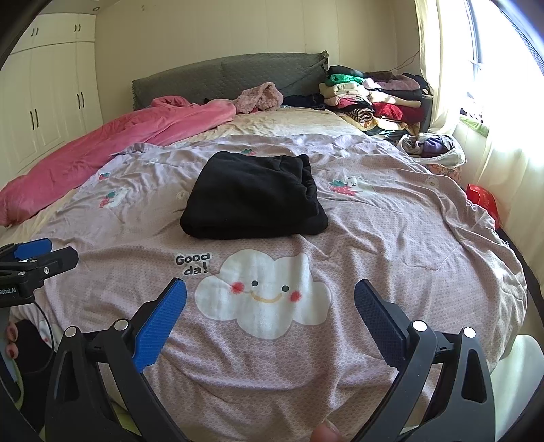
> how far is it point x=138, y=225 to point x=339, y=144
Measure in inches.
Somewhere around 23.4 inches.
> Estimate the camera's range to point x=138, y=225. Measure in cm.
32.0 centimeters or so.
